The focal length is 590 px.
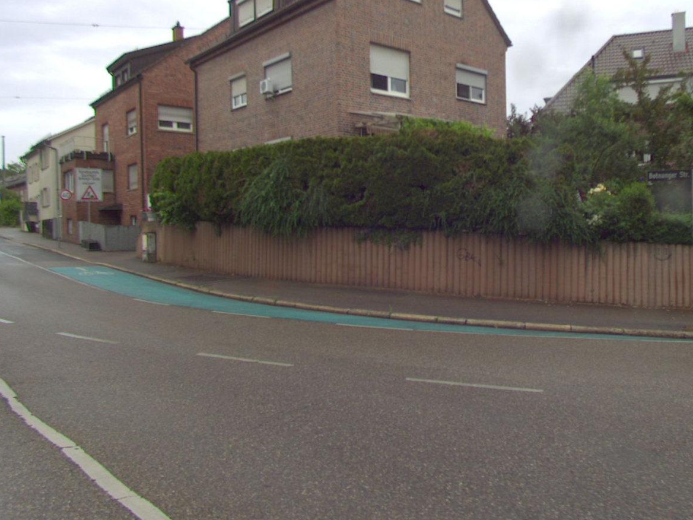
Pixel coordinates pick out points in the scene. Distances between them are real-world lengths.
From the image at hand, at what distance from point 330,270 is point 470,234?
13.5ft

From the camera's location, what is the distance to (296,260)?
17.3 m

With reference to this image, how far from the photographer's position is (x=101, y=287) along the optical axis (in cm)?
1733

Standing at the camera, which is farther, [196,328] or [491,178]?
[491,178]

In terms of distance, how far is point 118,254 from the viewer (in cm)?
3016

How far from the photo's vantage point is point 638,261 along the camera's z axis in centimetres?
1388

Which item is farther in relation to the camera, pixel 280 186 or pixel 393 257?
pixel 280 186

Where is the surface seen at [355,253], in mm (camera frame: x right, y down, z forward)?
(266, -165, 16228)

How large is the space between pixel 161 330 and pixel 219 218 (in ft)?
30.7

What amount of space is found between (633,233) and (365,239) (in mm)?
6897

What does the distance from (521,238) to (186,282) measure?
9829 mm

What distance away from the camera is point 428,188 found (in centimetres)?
1522

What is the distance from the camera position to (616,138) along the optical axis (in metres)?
15.0

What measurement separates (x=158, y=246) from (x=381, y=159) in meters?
12.2

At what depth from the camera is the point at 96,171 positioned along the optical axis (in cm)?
3163

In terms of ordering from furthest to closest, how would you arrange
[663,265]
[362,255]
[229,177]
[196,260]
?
[196,260] → [229,177] → [362,255] → [663,265]

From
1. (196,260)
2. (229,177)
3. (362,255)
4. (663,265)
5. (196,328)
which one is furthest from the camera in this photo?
(196,260)

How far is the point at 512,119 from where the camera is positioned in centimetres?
2420

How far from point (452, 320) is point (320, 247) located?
636 cm

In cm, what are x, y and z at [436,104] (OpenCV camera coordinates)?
(330, -554, 2118)

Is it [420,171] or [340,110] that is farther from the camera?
[340,110]

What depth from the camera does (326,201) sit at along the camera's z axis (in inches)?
630

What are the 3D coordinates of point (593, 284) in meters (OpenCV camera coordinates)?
(6.11, 0.62, 14.08)
